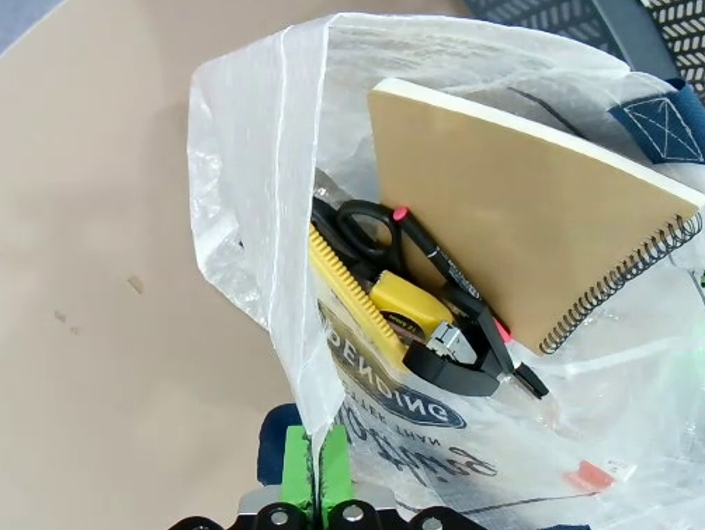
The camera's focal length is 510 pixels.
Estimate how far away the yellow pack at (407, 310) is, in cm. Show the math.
Physical size ~ 2.3 cm
Endpoints: (397, 324), (422, 290)
Size in pixels = sqrt((422 - 397)**2 + (324 - 290)**2) = 42 px
Depth = focal length * physical size / size in pixels = 510 * 2.3 / 42 = 27.9 cm
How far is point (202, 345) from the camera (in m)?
0.351
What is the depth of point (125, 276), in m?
0.325
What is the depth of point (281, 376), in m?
0.373
